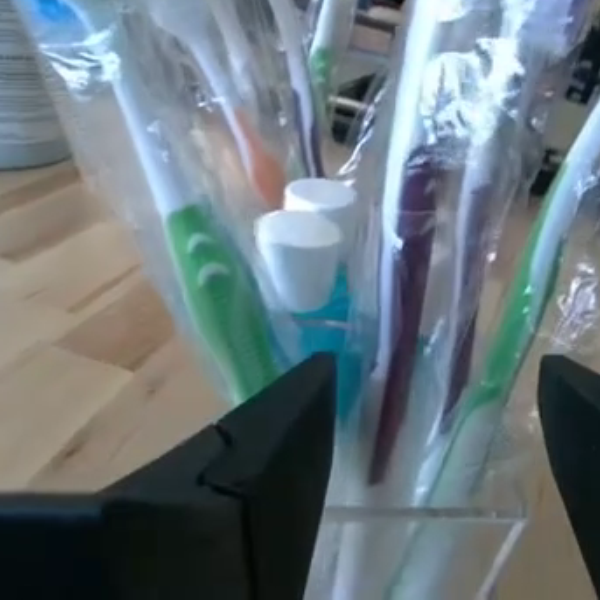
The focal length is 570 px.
How big a vertical shift, in the gripper frame, aims the gripper at the toothbrush at pixel (231,303)? Use m. Answer: 0.012 m up
I need to center on the toothbrush at pixel (231,303). Shift left or right? Answer: Left
How far is the toothbrush at pixel (231,303) in front of your fingers, counting only the direction they point? Use m. Answer: Approx. 0.015 m
